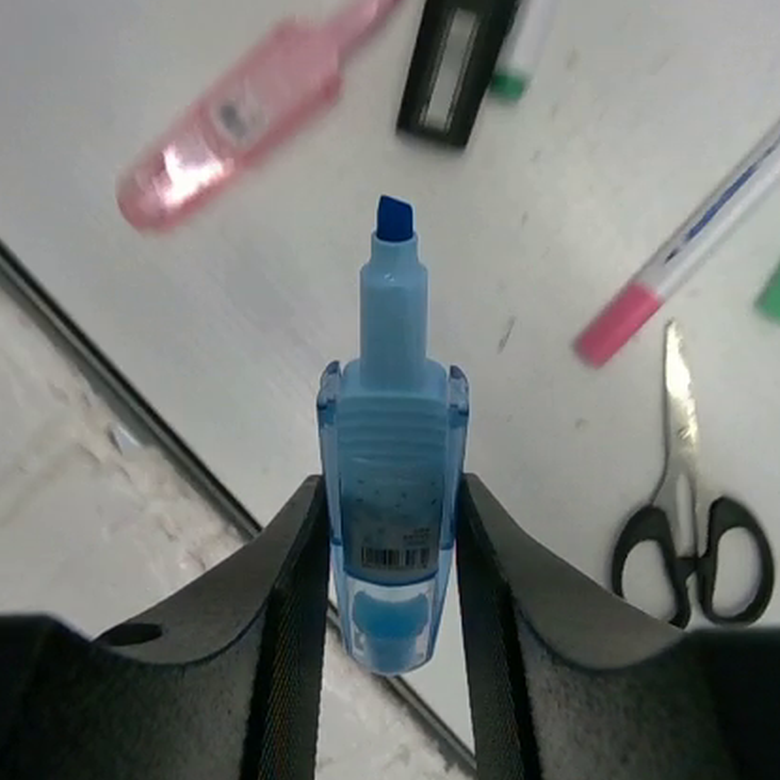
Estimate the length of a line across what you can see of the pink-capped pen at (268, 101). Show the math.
Physical span ~ 2.6 cm
Opposite edges: (236, 66), (295, 129)
Apparent span = sqrt((295 - 236)**2 + (129 - 66)**2) = 86 px
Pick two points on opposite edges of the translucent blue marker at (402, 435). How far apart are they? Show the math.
Physical span ~ 2.3 cm
Opposite edges: (321, 435), (464, 435)
Apparent span = 464 - 321 = 143 px
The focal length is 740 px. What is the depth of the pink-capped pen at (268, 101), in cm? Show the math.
Distance from the camera = focal length * physical span / apparent span = 740 * 2.6 / 86 = 22.4 cm
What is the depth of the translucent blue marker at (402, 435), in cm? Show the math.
Distance from the camera = focal length * physical span / apparent span = 740 * 2.3 / 143 = 11.9 cm
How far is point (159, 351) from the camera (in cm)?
26.3
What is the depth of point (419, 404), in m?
0.112
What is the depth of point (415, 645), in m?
0.149
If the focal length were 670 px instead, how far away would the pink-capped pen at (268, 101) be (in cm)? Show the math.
Distance from the camera = focal length * physical span / apparent span = 670 * 2.6 / 86 = 20.3 cm
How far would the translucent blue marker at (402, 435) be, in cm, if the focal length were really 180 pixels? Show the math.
Distance from the camera = focal length * physical span / apparent span = 180 * 2.3 / 143 = 2.9 cm
